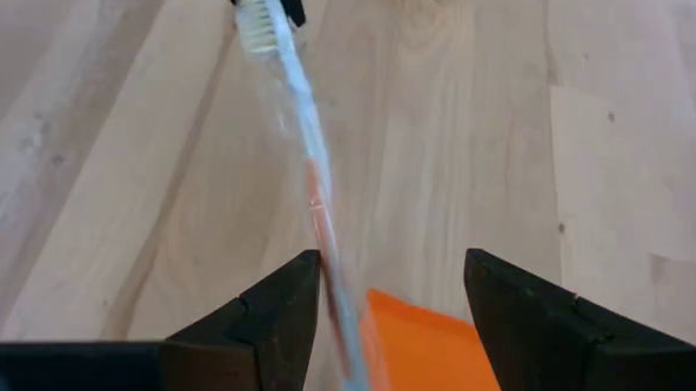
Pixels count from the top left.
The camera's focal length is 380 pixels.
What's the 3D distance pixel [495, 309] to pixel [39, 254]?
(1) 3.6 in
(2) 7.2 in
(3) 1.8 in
(2)
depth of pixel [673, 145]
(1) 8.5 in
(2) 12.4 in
(1)
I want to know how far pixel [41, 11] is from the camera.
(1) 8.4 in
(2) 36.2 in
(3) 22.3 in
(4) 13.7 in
(1)
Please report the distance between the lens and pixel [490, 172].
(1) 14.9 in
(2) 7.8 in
(2)
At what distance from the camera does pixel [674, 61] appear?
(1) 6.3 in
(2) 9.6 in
(2)
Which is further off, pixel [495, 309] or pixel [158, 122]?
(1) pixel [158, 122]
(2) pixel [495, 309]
(1)
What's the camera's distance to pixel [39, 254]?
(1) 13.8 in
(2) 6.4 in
(2)
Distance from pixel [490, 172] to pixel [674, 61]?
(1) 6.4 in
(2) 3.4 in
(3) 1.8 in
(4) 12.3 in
(1)
